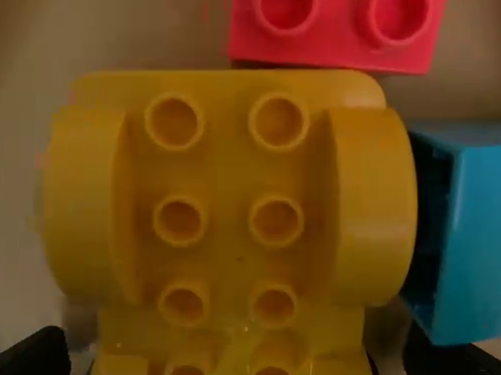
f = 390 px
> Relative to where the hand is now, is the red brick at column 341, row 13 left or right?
right
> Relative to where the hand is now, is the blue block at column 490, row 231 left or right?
right
